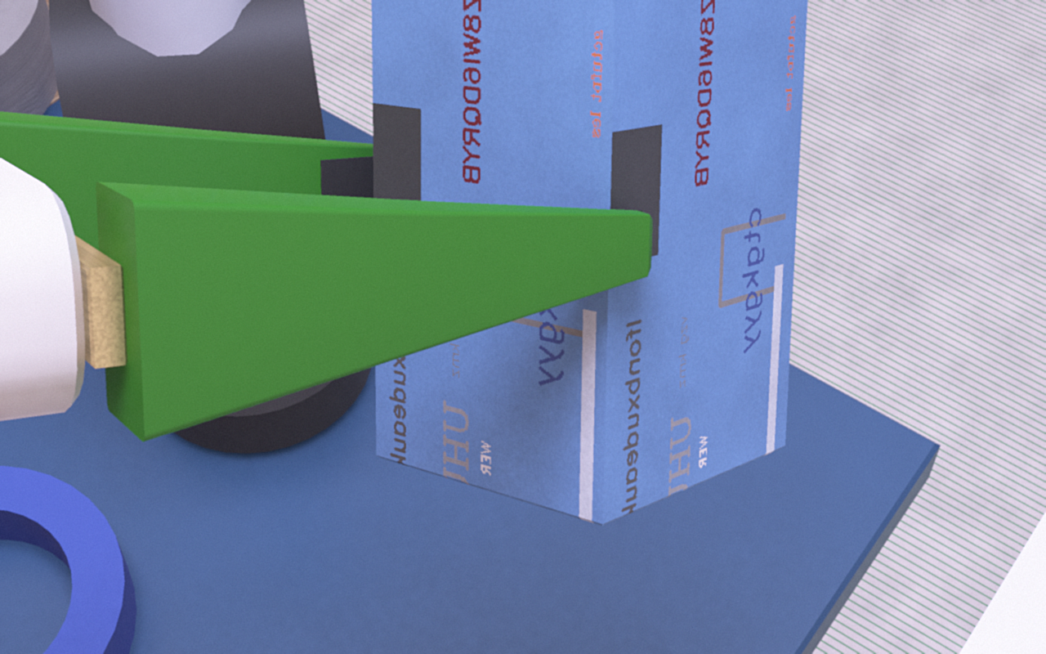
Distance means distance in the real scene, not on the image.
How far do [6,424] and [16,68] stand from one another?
170 mm

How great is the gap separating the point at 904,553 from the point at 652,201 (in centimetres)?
142.5

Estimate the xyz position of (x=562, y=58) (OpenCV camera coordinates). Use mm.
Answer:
(8, -53, 340)

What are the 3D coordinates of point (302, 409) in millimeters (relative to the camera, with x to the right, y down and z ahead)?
(-86, 32, 670)

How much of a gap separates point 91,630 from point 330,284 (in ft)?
1.196

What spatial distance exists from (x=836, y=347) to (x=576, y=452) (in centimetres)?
153.4

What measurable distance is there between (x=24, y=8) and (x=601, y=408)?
50.8 cm

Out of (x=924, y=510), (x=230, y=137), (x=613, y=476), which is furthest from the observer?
(x=924, y=510)

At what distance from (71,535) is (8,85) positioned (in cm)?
23.3

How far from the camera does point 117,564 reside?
2.073 ft

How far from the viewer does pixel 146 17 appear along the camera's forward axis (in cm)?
53.7

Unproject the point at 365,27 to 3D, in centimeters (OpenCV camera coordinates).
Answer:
(-19.7, -37.5, 214.7)

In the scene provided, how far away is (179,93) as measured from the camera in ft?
1.794

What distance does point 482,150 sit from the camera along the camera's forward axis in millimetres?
358

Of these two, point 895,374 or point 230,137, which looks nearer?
point 230,137

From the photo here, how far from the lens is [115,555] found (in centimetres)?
63.4

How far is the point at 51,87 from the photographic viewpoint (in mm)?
797

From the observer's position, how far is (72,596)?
0.624 metres

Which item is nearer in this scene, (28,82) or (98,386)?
(98,386)

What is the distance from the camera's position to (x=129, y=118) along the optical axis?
0.547 meters

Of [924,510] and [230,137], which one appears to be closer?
[230,137]

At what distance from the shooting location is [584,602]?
648 mm

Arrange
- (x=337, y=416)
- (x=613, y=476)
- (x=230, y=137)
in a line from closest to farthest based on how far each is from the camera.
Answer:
(x=613, y=476) < (x=230, y=137) < (x=337, y=416)
